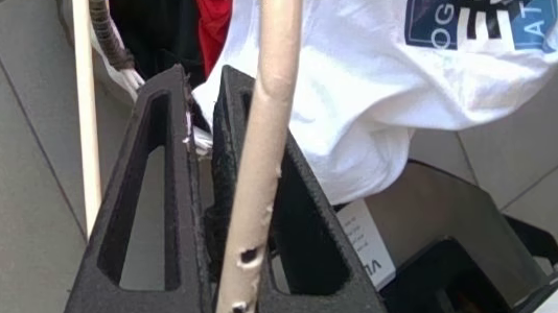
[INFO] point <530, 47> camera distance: 54.5 centimetres
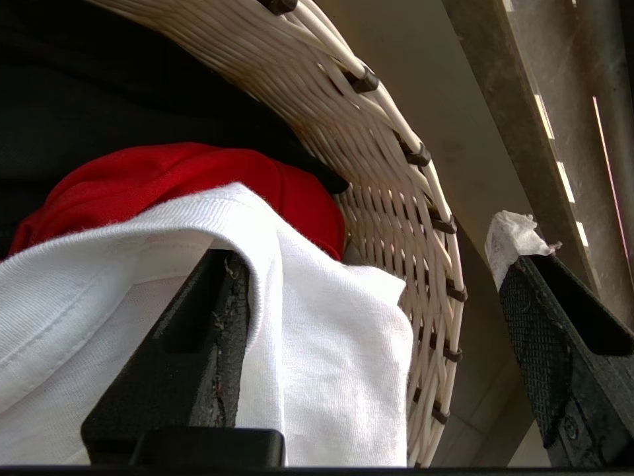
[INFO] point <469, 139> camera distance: 42.7 centimetres
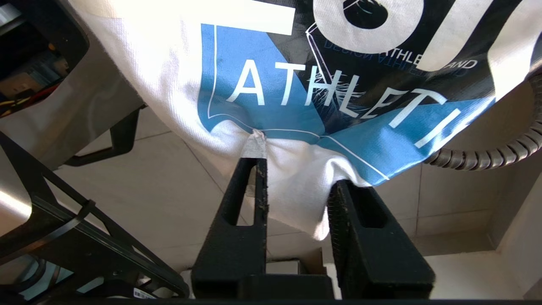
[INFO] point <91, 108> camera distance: 32.0 centimetres
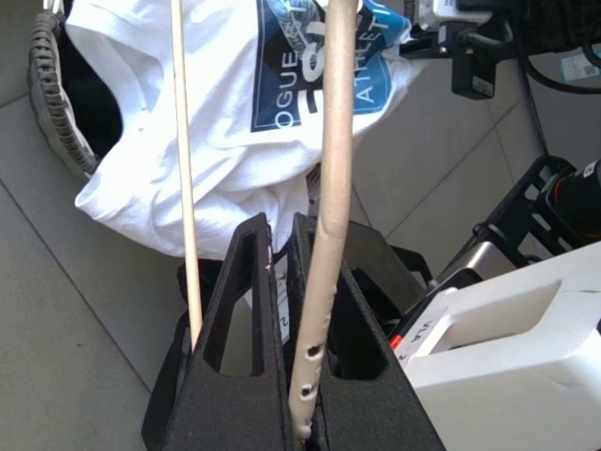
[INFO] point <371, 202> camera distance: 111.2 centimetres
